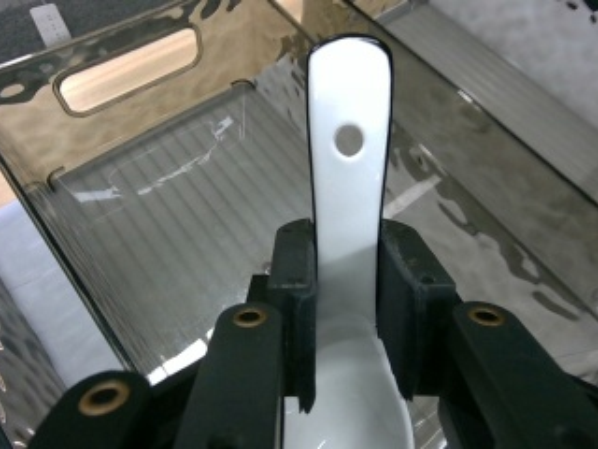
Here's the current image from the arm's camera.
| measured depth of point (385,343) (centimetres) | 9 |
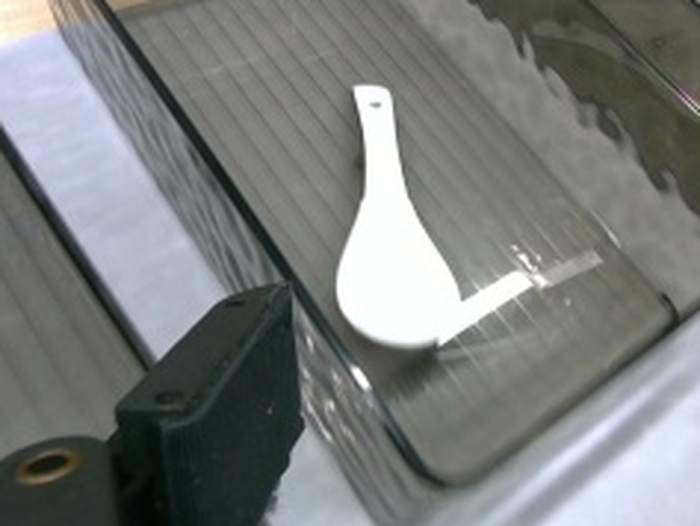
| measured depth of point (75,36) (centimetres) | 27 |
